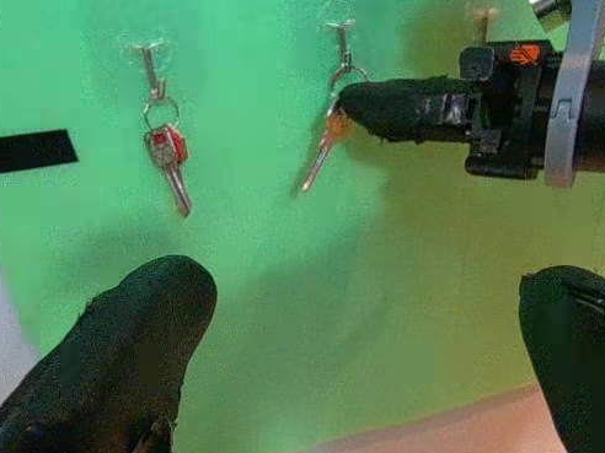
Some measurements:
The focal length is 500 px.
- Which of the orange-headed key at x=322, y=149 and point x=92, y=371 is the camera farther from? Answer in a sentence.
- The orange-headed key at x=322, y=149 lies farther out.
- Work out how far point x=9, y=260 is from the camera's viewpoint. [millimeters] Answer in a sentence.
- Its depth is about 273 millimetres.
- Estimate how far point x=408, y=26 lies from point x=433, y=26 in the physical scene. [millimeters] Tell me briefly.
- About 15 millimetres apart.
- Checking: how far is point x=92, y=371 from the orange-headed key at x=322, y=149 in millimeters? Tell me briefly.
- About 242 millimetres.
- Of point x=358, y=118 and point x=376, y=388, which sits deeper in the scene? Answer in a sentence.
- Point x=376, y=388 is further away.
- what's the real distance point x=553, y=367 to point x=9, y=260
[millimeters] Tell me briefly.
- Best guess: 275 millimetres.
